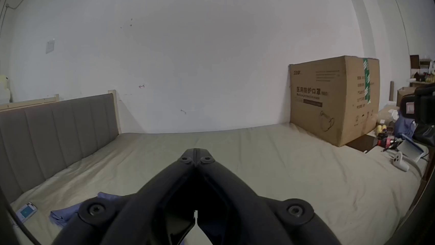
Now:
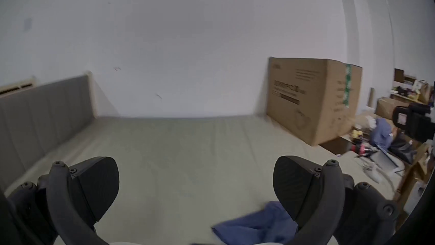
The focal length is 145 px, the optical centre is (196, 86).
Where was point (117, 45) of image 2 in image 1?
[140, 63]
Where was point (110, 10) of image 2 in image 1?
[131, 31]
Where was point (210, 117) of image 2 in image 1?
[235, 129]
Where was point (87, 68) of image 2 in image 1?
[112, 87]
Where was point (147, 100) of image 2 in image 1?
[172, 115]
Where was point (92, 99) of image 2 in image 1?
[117, 116]
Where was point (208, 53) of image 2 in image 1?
[228, 66]
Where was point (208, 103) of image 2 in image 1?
[232, 115]
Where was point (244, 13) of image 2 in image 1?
[258, 23]
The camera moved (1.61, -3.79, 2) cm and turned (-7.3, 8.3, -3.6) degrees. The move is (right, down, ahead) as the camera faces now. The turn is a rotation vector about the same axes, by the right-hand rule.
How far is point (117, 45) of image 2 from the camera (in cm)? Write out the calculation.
Same point in image 1: (140, 63)
Lens distortion: too large to triangulate
Depth by eye ≈ 101.0 cm
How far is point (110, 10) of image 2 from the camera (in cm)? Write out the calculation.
Same point in image 1: (131, 31)
Lens distortion: too large to triangulate
Depth by eye ≈ 94.8 cm
